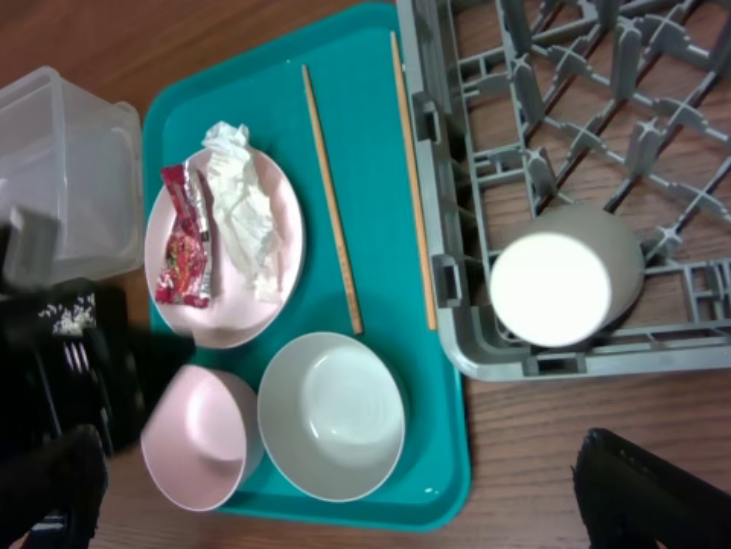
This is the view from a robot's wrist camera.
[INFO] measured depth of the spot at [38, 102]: 0.48 metres
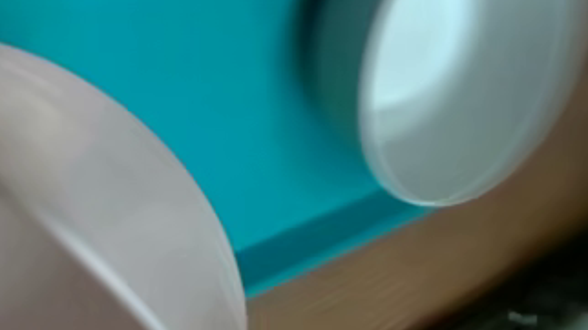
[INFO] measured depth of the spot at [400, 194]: 0.23 metres
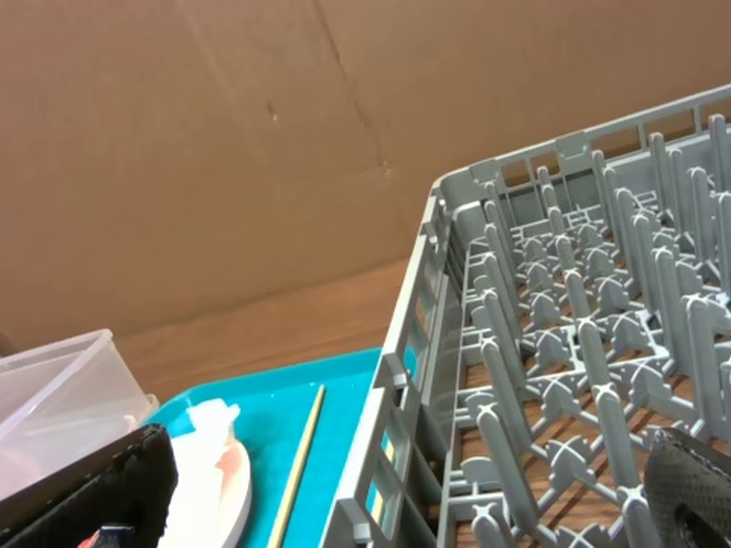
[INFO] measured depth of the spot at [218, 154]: 0.64 metres
